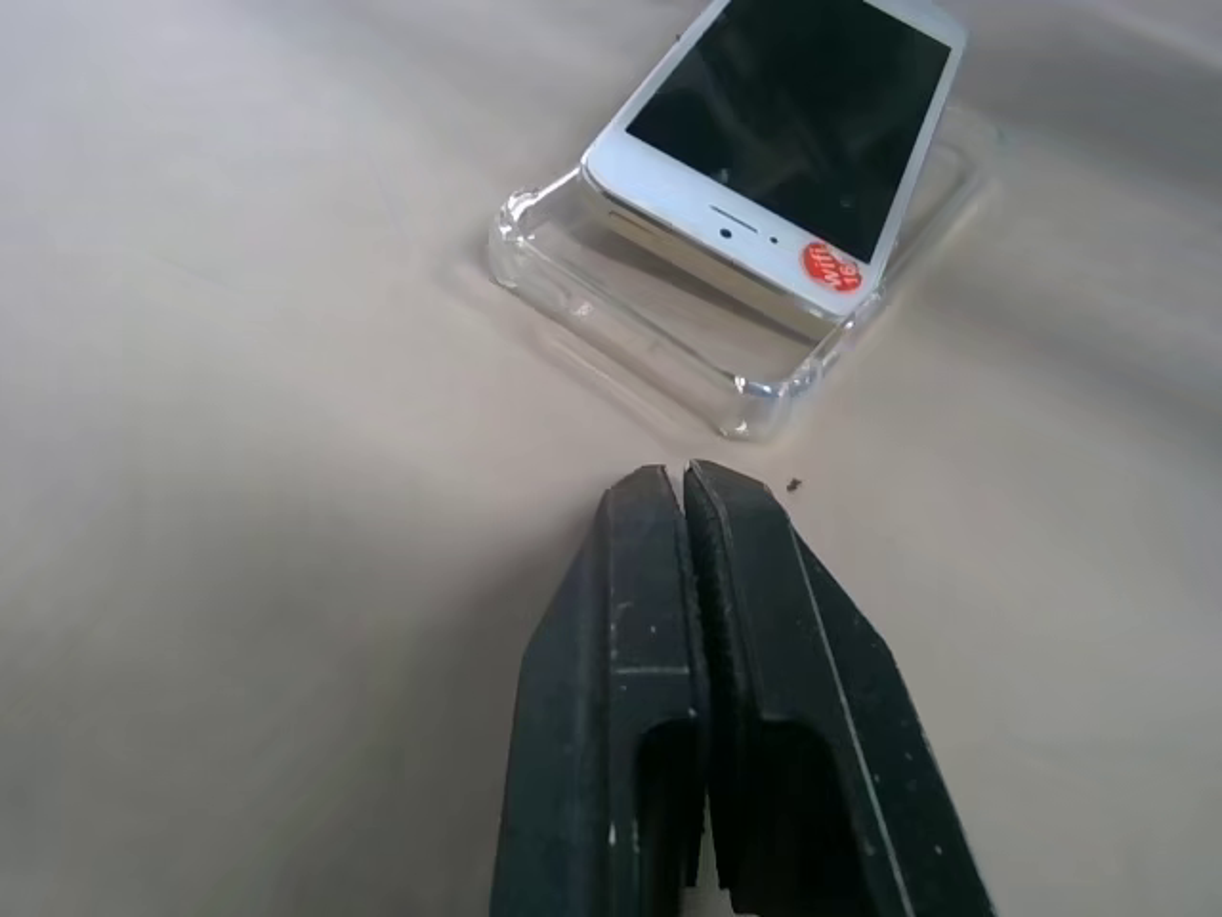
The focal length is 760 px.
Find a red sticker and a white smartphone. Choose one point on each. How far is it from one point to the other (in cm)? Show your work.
Red sticker: pixel (829, 268), depth: about 12.5 cm
White smartphone: pixel (736, 180), depth: about 13.1 cm
Difference in the image plane: about 2.2 cm
Depth difference = 13.1 - 12.5 = 0.6 cm
Distance = sqrt(difference in the image plane^2 + depth difference^2) = sqrt(2.2^2 + 0.6^2) = 2.3 cm
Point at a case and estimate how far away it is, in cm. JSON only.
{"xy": [680, 339], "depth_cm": 12.6}
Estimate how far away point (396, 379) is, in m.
0.127
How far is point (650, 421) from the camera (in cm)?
11.9
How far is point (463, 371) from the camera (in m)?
0.123
